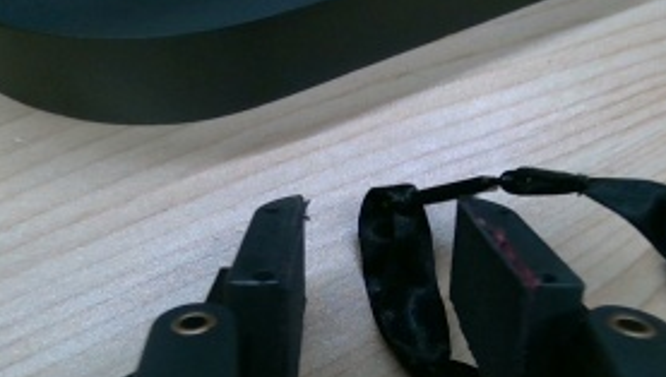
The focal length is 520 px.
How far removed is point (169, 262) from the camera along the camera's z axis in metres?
0.116

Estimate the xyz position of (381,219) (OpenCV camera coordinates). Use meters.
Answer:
(0.011, 0.007, 0.116)

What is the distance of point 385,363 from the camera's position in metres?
0.107

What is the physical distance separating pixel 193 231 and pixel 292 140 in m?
0.034

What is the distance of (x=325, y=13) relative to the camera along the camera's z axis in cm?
12.1

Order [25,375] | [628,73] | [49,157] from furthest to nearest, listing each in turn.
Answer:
[628,73] > [49,157] > [25,375]

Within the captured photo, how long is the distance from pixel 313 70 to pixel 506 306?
0.082 meters

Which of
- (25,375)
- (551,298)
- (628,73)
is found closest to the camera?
(551,298)

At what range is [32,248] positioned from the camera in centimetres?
11.5

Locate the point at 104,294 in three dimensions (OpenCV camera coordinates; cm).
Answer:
(-5.0, 2.3, 11.1)

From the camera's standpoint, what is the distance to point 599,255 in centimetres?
12.3

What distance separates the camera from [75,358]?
10.4cm

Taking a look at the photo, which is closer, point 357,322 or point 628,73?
point 357,322

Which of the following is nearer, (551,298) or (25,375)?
(551,298)

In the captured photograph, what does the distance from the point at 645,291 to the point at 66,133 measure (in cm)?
14.5

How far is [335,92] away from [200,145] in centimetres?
3.9

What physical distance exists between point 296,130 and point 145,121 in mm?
38

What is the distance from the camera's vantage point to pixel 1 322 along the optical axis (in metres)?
0.107

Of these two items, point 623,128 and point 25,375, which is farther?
point 623,128

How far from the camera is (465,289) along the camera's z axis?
100 mm

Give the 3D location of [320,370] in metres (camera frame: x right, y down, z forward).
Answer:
(-0.002, 0.038, 0.106)

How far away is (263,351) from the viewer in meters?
0.072

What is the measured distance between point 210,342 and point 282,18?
76mm
